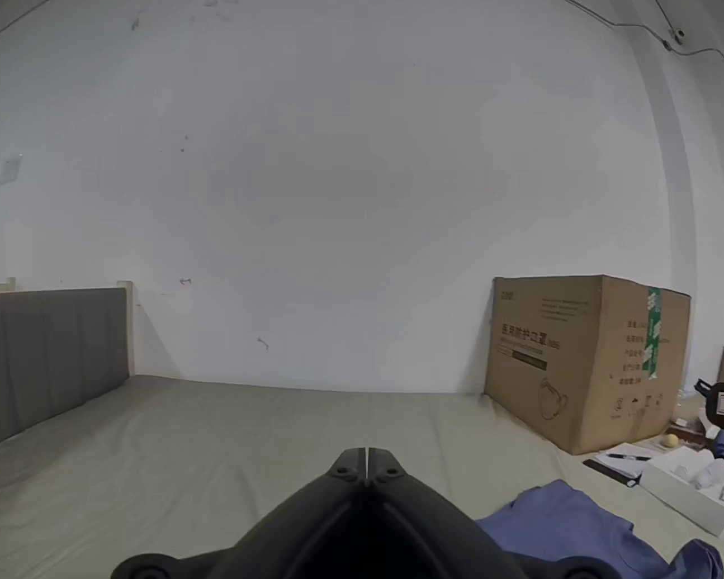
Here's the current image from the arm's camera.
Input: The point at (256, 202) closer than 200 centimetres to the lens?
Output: yes
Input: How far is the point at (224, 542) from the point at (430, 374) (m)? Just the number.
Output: 1.026
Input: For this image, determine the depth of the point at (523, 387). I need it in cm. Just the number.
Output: 97.5
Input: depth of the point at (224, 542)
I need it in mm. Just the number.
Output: 347
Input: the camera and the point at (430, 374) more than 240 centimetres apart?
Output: no
